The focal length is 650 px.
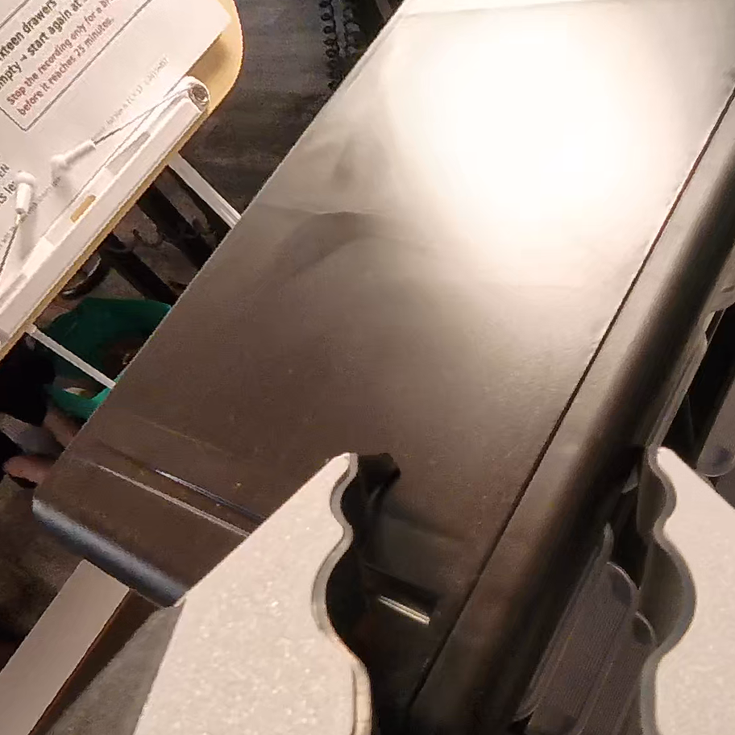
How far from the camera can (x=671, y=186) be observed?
167 mm

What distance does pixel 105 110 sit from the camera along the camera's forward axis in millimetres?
459

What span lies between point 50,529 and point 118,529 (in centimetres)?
3.0

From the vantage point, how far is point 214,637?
0.285ft

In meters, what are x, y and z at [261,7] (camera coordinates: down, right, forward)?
(-1.506, -0.388, 3.570)

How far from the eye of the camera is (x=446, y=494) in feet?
0.46

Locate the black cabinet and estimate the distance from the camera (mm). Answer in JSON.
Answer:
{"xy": [487, 226], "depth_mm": 190}

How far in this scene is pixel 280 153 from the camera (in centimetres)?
270.9

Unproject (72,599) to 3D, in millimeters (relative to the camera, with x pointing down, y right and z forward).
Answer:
(177, -211, 505)

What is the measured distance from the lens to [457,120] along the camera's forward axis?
226 millimetres

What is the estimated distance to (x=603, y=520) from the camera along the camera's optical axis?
132mm

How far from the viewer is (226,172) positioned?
9.284ft
